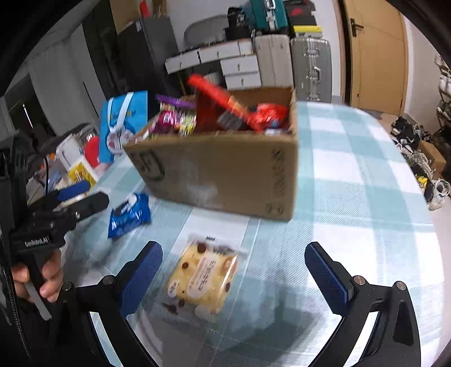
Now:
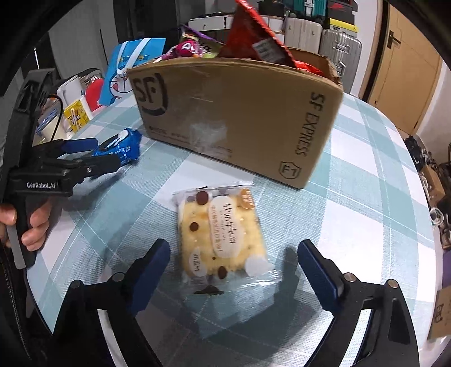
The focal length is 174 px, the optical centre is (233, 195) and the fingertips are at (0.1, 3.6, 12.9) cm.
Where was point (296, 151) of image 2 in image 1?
[274, 194]
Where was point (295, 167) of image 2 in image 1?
[278, 206]
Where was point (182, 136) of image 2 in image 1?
[183, 195]
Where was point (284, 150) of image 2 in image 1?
[265, 196]
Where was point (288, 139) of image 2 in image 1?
[265, 187]
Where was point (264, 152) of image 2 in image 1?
[251, 200]
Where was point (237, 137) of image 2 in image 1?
[226, 192]
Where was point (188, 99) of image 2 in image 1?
[180, 167]
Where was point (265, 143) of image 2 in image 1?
[249, 193]
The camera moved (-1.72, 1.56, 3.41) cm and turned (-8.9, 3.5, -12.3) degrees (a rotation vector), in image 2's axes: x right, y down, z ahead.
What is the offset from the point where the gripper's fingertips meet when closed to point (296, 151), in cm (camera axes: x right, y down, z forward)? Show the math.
In image 1: (274, 194)
Lens distortion: too large to triangulate
Estimated depth ≈ 12.1 cm
Right of the camera ≈ 4.7 cm
Down from the camera ≈ -3.3 cm
From the fingertips = (right, down, depth) - fingertips = (4.7, -3.3, 12.1) - (0.1, 3.6, 12.9) = (4.6, -6.9, -0.8) cm
Between the fingers? no
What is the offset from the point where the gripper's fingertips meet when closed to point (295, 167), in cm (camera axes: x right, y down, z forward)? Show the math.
In image 1: (278, 206)
Lens distortion: small
Corrected for the turn = (278, 206) rotated by (8.9, -3.5, 12.3) degrees = (266, 187)
Shift in x = 266 - 295 = -29 px
Pixels from centre = 266 - 233 = 33 px
Depth = (focal length · move right - pixels from centre · move ahead) / shift = (174 · (-1.72) - 33 · 3.41) / (-29) = (-299.28 - 112.53) / (-29) = -411.81 / (-29) = 14.2 cm
Right of the camera ≈ 5.3 cm
Down from the camera ≈ -2.4 cm
From the fingertips = (right, down, depth) - fingertips = (5.3, -2.4, 14.2) - (0.1, 3.6, 12.9) = (5.2, -6.0, 1.3) cm
Between the fingers? no
